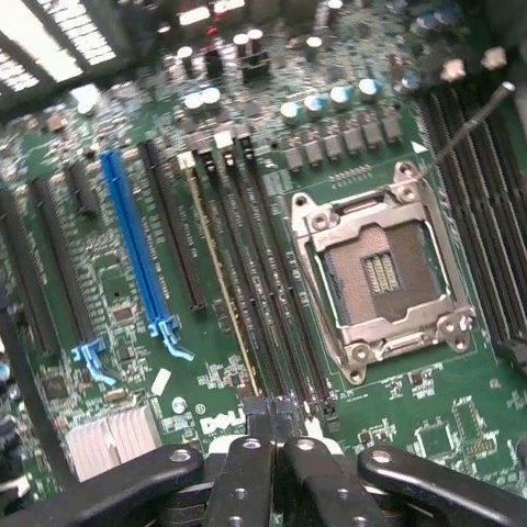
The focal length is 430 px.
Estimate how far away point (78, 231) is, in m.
0.230
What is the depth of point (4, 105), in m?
0.227
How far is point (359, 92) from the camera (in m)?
0.220
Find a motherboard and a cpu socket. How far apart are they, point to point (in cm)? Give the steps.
Motherboard: at (215, 231), depth ~ 22.6 cm
Cpu socket: at (379, 264), depth ~ 22.3 cm
Difference across the image ~ 8.6 cm
Depth difference = 22.6 - 22.3 = 0.3 cm
Straight-line distance = sqrt(difference across the image**2 + depth difference**2) = sqrt(8.6**2 + 0.3**2) = 8.6 cm
